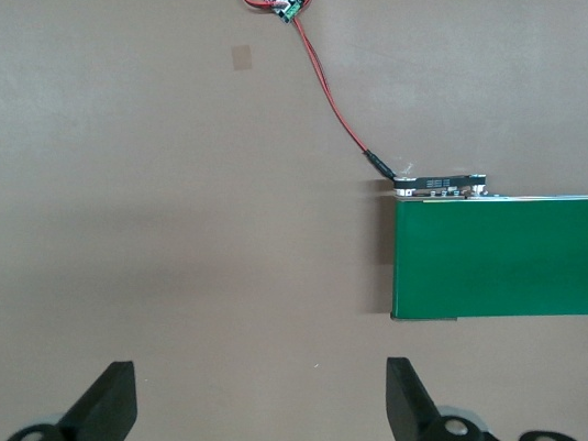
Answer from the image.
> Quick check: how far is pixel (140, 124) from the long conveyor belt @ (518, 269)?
20.2 inches
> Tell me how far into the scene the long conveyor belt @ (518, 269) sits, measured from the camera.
20.7 inches
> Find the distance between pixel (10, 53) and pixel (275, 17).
13.4 inches
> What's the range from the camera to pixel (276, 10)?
20.4 inches
